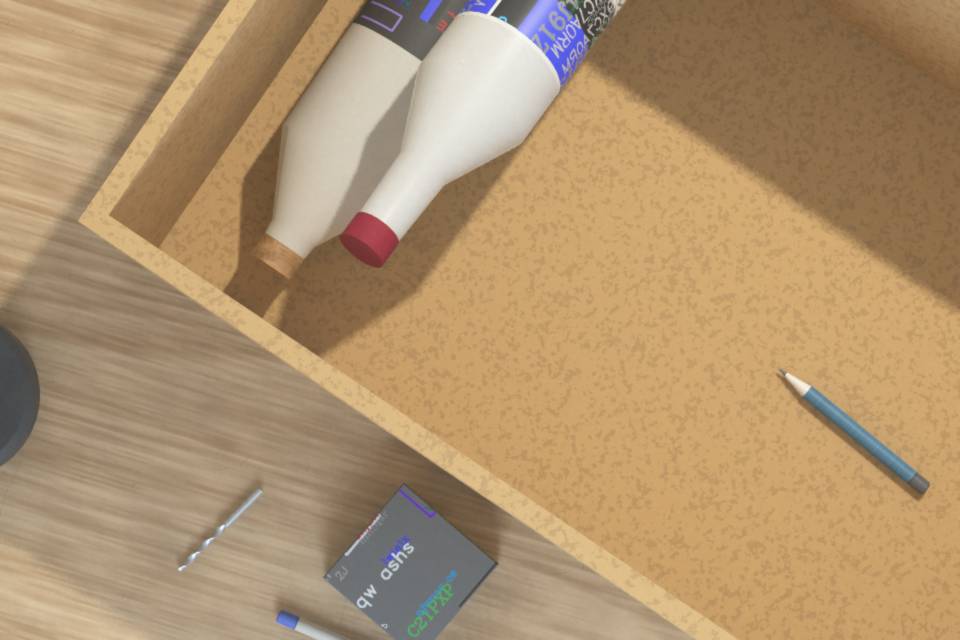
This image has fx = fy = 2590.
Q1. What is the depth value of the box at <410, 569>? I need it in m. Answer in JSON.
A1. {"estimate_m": 1.63}

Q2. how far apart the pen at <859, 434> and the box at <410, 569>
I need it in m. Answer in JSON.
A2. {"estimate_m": 0.30}

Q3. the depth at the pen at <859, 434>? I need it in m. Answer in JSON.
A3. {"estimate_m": 1.66}

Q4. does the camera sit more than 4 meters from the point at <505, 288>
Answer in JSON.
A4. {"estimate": false}

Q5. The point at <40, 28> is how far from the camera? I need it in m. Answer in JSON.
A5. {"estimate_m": 1.69}

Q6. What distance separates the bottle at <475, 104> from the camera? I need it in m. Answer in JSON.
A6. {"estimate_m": 1.50}

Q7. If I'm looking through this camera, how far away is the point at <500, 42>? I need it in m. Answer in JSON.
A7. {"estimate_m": 1.50}

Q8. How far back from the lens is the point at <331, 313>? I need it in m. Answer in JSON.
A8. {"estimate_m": 1.67}

